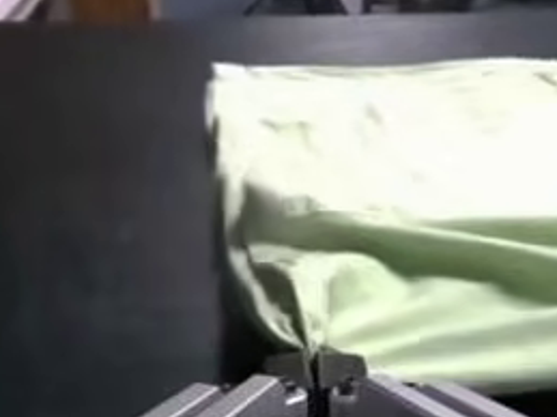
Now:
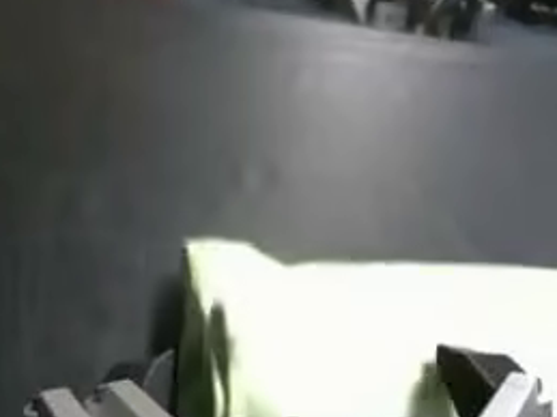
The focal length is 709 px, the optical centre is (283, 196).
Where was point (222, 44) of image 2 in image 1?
[196, 53]
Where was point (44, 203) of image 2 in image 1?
[40, 208]
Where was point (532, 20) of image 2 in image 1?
out of view
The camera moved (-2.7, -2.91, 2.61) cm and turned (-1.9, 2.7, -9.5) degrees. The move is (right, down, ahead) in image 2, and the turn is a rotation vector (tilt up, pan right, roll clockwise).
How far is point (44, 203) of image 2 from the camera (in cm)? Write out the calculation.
Same point in image 1: (40, 208)
Lens distortion: small
Without the rotation = (40, 208) rotated by (1.9, -2.7, 9.5) degrees = (5, 141)
Disparity in y = 141 - 203 = -62 px
Pixels from centre = 141 - 196 = -55 px
Depth = (focal length · move down - pixels from centre · move ahead) / disparity = (709 · (-2.91) - (-55) · 2.61) / (-62) = (-2063.19 - (-143.55)) / (-62) = -1919.64 / (-62) = 31.0 cm
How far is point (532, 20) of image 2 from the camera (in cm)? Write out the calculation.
Same point in image 1: out of view, so can't triangulate
Estimated depth ≈ 377.0 cm
